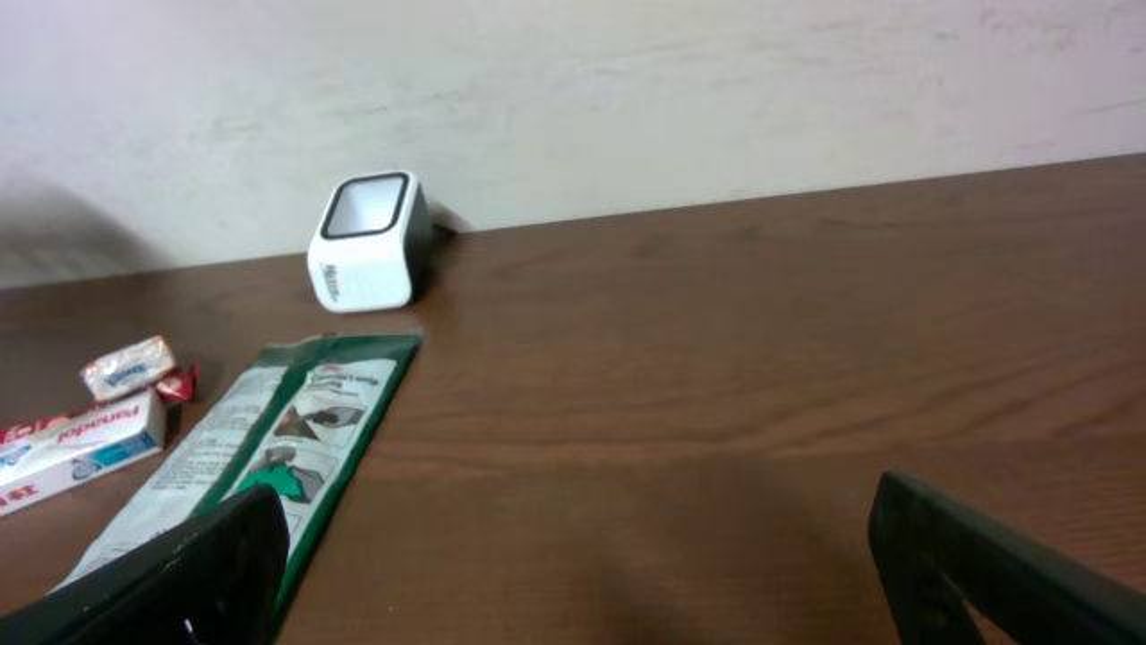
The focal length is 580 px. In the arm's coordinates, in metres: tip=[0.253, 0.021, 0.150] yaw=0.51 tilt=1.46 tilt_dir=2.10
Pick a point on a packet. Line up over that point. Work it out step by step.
Packet: pixel (283, 432)
Where the gripper would land: below the picture
Offset right in the picture ~ -0.204 m
Offset up in the picture ~ 0.209 m
Picture right, in the arm's axes = (cos(yaw), sin(yaw)) = (cos(0.51), sin(0.51)) = (0.873, 0.488)
Picture up, in the arm's axes = (-sin(yaw), cos(yaw)) = (-0.488, 0.873)
Move = offset right * picture right + offset up * picture up = -0.204 * (0.873, 0.488) + 0.209 * (-0.488, 0.873) = (-0.280, 0.083) m
Target = tip + move = (0.253, 0.021) + (-0.280, 0.083) = (-0.027, 0.104) m
Distance to move = sqrt((-0.280)**2 + 0.083**2) = 0.292 m
Lined up already (within 0.02 m)? 0.292 >= 0.02, so no
